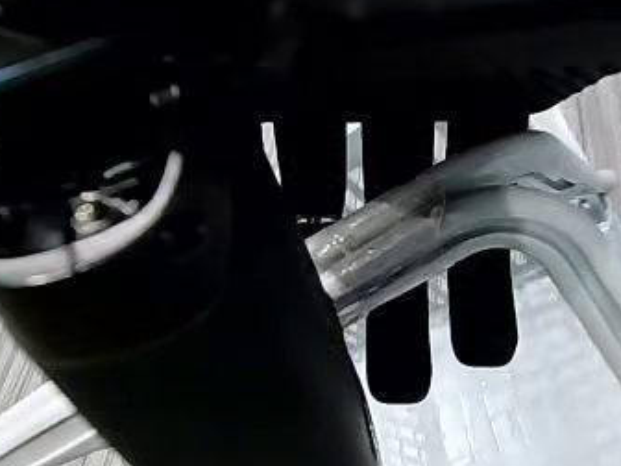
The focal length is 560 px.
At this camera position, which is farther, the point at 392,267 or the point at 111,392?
the point at 392,267

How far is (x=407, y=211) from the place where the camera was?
8.8cm

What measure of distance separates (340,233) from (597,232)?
4.2cm

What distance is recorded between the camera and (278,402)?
6.5 cm

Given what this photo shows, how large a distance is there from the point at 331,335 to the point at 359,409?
0.049ft

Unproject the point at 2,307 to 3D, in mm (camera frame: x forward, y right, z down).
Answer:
(57, -30, 8)

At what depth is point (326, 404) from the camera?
70 mm

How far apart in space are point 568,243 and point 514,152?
0.016 metres

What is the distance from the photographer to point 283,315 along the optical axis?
0.205 ft

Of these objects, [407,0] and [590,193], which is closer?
[407,0]

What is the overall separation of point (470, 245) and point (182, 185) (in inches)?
2.01

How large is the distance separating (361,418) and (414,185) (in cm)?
3.7

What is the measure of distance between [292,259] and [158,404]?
22 millimetres

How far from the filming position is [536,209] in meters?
0.085

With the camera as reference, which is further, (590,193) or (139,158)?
(590,193)

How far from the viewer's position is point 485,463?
33.7cm

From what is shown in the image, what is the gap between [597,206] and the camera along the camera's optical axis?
9.4cm

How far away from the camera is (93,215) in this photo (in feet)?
0.187

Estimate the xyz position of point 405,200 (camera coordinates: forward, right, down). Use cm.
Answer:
(8.9, 1.5, -0.5)

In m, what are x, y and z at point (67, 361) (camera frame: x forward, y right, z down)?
(0.057, -0.024, 0.013)

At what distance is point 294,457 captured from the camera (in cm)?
7.0
